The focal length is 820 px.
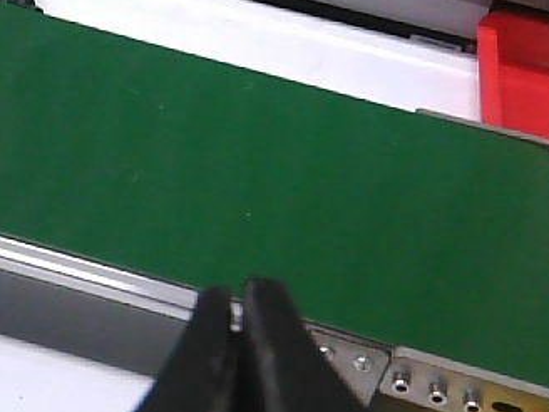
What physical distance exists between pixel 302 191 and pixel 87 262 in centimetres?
10.4

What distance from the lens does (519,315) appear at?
35.5 cm

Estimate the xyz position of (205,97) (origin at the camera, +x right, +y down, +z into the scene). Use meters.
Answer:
(-0.035, -0.054, 0.412)

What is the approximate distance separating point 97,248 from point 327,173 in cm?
11.6

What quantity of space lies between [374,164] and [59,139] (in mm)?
150

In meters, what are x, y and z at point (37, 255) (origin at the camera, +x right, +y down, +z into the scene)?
(-0.096, 0.020, 0.335)

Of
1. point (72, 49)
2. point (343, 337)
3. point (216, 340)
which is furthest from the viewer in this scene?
point (72, 49)

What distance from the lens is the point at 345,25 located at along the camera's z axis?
0.603 m

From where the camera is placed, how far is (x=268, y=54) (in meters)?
0.563

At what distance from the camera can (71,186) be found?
0.356m

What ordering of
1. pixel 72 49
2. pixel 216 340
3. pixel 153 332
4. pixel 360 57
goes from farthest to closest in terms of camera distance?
pixel 360 57 → pixel 72 49 → pixel 153 332 → pixel 216 340

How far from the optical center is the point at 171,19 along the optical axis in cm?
57.2

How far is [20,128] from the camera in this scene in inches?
14.72

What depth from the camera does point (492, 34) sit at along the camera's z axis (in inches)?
22.69

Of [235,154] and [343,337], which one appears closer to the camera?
[343,337]

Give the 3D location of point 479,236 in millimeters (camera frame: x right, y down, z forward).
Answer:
(93, 13, 383)

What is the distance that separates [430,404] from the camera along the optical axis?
34.1 cm

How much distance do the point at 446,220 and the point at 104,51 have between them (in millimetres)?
191

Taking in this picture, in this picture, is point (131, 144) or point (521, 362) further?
point (131, 144)

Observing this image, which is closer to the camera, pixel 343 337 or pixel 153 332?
pixel 343 337

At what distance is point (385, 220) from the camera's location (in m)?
0.379

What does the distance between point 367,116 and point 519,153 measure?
7.9cm

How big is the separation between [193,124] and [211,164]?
27 millimetres
